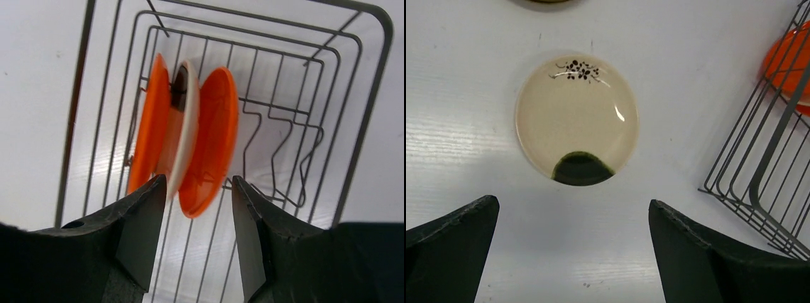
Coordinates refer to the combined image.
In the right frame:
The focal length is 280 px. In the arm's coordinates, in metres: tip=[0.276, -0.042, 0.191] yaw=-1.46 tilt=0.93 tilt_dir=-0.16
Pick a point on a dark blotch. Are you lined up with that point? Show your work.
Dark blotch: pixel (582, 170)
Where the gripper would land if lowered straight down: (526, 188)
Error right in the image ≈ 0.066 m
Error up in the image ≈ 0.021 m
Image right, in the arm's axes = (cos(yaw), sin(yaw)) = (cos(-1.46), sin(-1.46)) = (0.111, -0.994)
Image up, in the arm's axes = (-sin(yaw), cos(yaw)) = (0.994, 0.111)
Move = error right × image right + error up × image up = 0.066 × (0.111, -0.994) + 0.021 × (0.994, 0.111) = (0.028, -0.063) m
Target = tip + move = (0.276, -0.042) + (0.028, -0.063) = (0.304, -0.105) m
Distance to move = √(0.028² + (-0.063)²) = 0.069 m
Lined up (within 0.02 m)? 0.069 ≥ 0.02, so no
